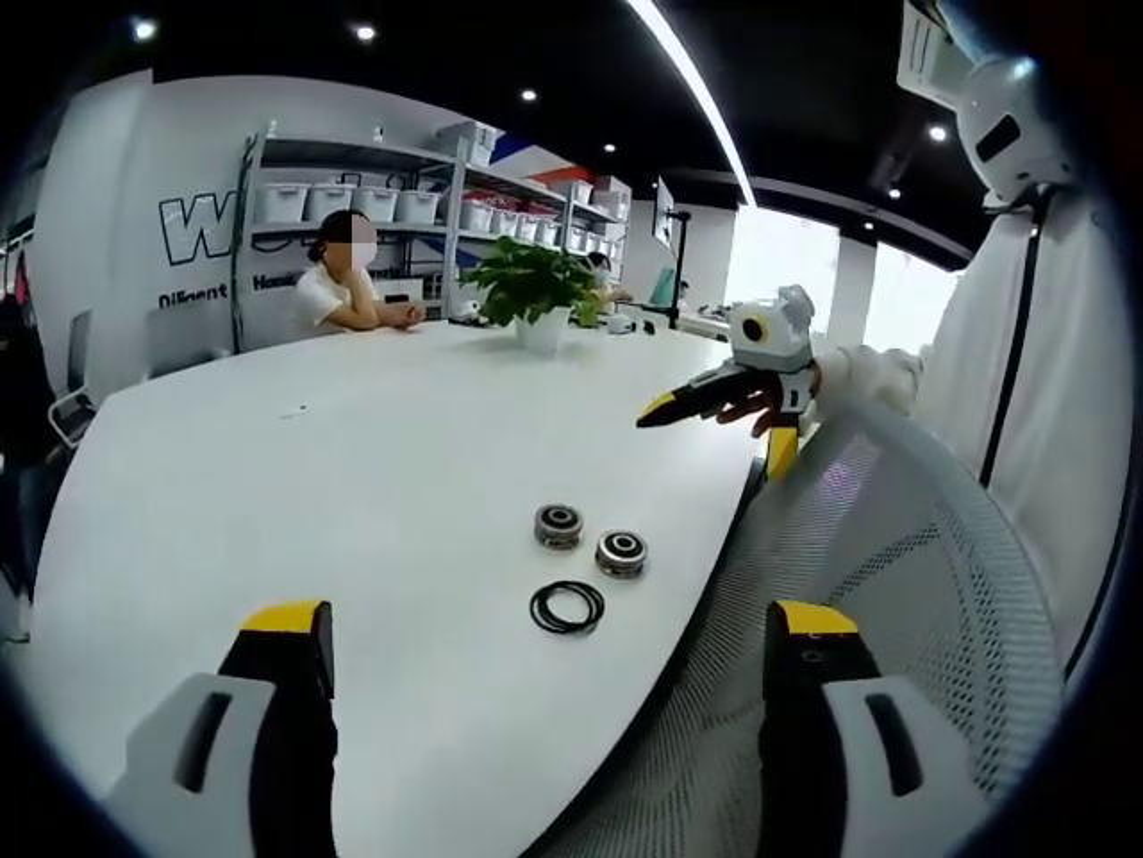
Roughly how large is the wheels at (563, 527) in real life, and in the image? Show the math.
Real size ≈ 3.9 cm
Edge pixels: (534, 527), (581, 527)
Size in the image = 581 - 534 = 47 px
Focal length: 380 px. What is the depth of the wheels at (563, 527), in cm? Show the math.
Distance from the camera = focal length × real size / size in the image = 380 × 3.9 / 47 = 31.5 cm
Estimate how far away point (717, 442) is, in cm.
56.5
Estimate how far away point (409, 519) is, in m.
0.32
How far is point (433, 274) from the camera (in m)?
2.84
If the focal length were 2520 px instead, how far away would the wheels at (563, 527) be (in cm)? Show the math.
Distance from the camera = focal length × real size / size in the image = 2520 × 3.9 / 47 = 209.1 cm
